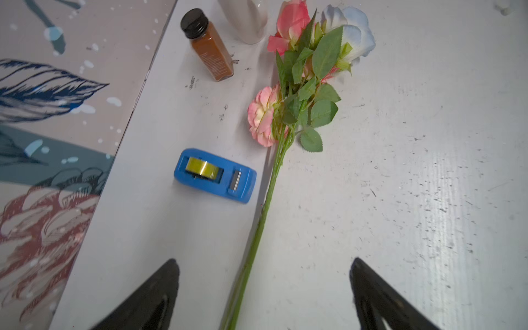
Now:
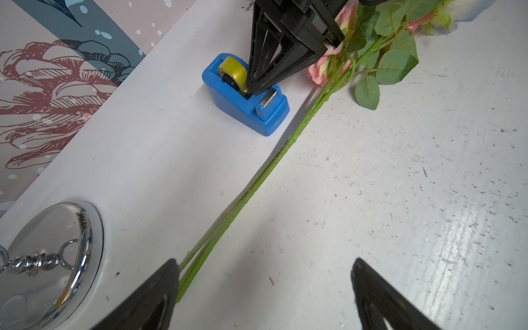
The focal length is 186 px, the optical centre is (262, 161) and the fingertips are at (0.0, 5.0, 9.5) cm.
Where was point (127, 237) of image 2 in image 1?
out of view
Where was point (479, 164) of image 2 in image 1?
[408, 173]
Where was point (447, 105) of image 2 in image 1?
[372, 130]
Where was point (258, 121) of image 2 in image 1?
[234, 198]
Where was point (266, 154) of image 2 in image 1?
[251, 220]
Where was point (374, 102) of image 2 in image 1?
[319, 145]
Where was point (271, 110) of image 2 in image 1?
[241, 187]
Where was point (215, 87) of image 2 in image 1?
[188, 183]
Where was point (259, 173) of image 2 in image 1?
[251, 240]
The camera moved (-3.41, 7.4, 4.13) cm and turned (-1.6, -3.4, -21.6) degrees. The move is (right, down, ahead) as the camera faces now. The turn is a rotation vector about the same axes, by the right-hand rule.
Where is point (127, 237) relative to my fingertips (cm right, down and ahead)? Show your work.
Same point in image 1: out of view, so can't triangulate
Estimated depth ≈ 24.2 cm
Right of the camera ≈ -17.7 cm
Down from the camera ≈ 9.3 cm
Offset = (right, down, depth) - fingertips = (-17.7, 9.3, 24.2) - (0.0, 5.0, 9.5) = (-17.7, 4.3, 14.7) cm
Would closing now pinch that exact spot? no
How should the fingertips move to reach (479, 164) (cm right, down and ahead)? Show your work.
Same point in image 1: (408, 173)
Lens distortion: small
Without the rotation = (408, 173) rotated by (1.6, 3.4, 21.6) degrees = (411, 226)
Shift in x = 411 - 479 = -68 px
Pixels from centre = 411 - 262 = 149 px
Depth = (focal length · move right - pixels from centre · move ahead) / shift = (186 · (-3.41) - 149 · 4.13) / (-68) = (-634.26 - 615.37) / (-68) = -1249.63 / (-68) = 18.4 cm
Right of the camera = (x - centre x) · depth / focal length = (479 - 262) · 18.4 / 186 = 21.5 cm
Down from the camera = (y - centre y) · depth / focal length = (164 - 161) · 18.4 / 186 = 0.3 cm
Offset = (right, down, depth) - fingertips = (21.5, 0.3, 18.4) - (0.0, 5.0, 9.5) = (21.5, -4.7, 8.9) cm
Would closing now pinch that exact spot? no
